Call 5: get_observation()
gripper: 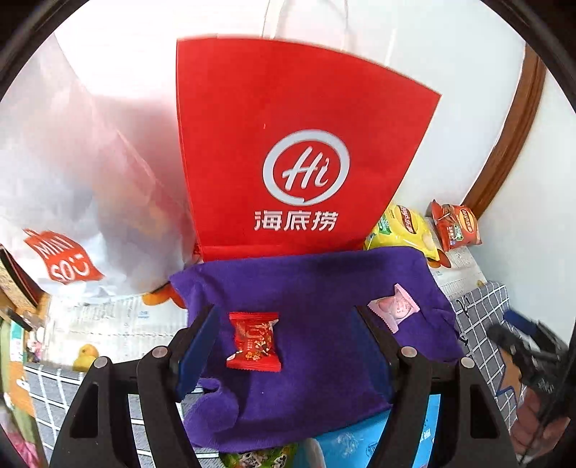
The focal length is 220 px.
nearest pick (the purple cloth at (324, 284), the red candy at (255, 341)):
The red candy
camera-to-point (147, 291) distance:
25.0cm
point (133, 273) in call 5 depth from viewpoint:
20.6cm
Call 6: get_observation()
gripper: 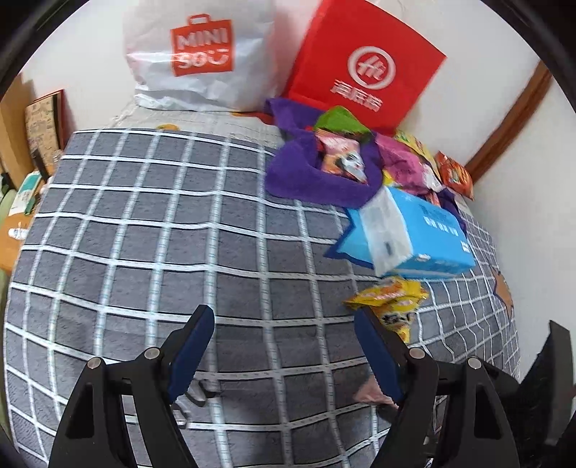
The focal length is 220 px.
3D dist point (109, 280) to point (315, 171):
21.5cm
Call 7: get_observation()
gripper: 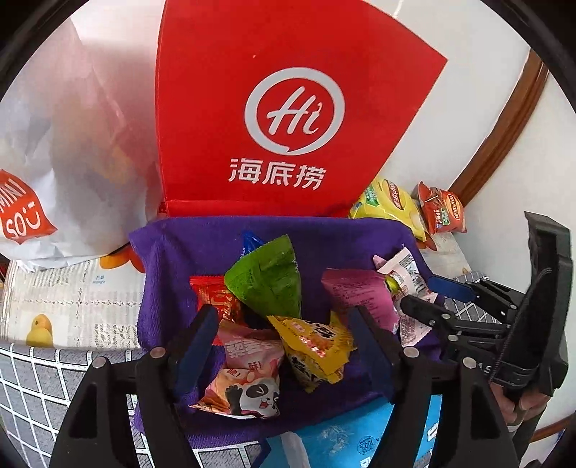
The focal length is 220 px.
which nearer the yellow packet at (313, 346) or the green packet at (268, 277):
The yellow packet
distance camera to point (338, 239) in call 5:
29.2cm
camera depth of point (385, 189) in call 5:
23.2cm
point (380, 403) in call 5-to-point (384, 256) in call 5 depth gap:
14.0cm
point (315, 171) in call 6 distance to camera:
21.6cm
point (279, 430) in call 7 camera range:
12.9cm
